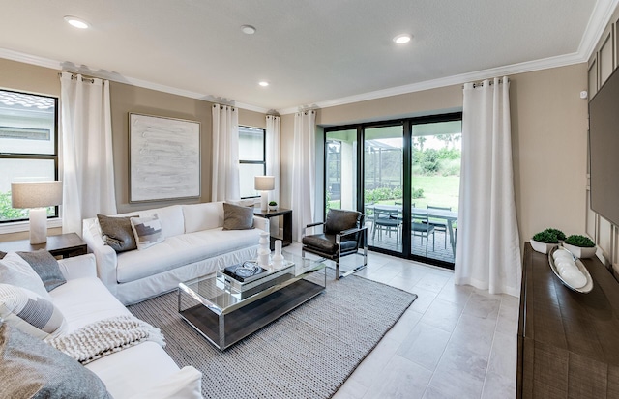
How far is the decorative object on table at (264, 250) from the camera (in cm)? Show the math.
Edge pixels: (265, 231), (263, 267)
Actual span ≈ 37.8 cm
Span in pixels = √((265 − 263)² + (267 − 231)²) = 36 px
Focal length ≈ 280 px
Depth = focal length × actual span ÷ span in pixels = 280 × 37.8 ÷ 36 = 294.0 cm
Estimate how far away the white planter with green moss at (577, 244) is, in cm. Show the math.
Edge pixels: (562, 245), (596, 245)
Actual span ≈ 26.6 cm
Span in pixels = 596 − 562 = 34 px
Depth = focal length × actual span ÷ span in pixels = 280 × 26.6 ÷ 34 = 219.1 cm
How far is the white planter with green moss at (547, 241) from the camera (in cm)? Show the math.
Edge pixels: (533, 249), (559, 229)
Actual span ≈ 30.2 cm
Span in pixels = √((559 − 533)² + (249 − 229)²) = 33 px
Depth = focal length × actual span ÷ span in pixels = 280 × 30.2 ÷ 33 = 256.2 cm
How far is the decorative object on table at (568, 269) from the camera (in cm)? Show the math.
Edge pixels: (550, 250), (590, 291)
Actual span ≈ 36.0 cm
Span in pixels = √((590 − 550)² + (291 − 250)²) = 57 px
Depth = focal length × actual span ÷ span in pixels = 280 × 36.0 ÷ 57 = 176.8 cm
